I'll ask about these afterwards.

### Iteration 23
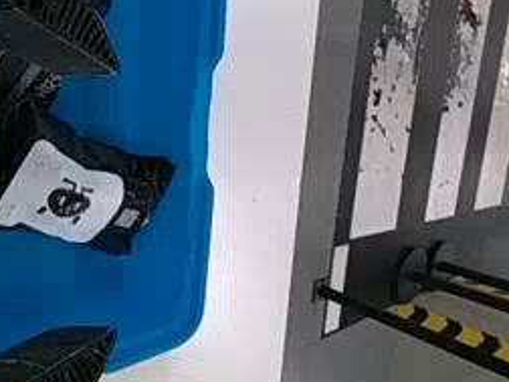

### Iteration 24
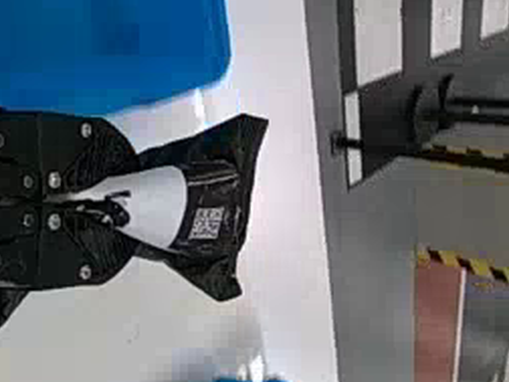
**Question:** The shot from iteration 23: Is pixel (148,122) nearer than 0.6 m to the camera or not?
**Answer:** Yes.

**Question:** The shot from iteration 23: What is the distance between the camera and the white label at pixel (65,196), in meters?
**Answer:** About 0.25 m.

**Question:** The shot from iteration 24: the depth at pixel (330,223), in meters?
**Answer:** About 1.96 m.

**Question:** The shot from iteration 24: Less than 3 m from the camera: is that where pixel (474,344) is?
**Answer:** No.

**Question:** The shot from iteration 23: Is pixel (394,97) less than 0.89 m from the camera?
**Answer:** No.

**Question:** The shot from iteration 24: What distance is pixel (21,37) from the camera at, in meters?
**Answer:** About 0.30 m.

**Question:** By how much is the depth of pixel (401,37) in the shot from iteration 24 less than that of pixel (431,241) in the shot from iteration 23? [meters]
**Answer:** 0.47 m.

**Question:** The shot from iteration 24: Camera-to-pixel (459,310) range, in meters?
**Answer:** About 3.55 m.

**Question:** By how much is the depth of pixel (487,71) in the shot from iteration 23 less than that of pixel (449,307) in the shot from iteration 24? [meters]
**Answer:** 0.75 m.

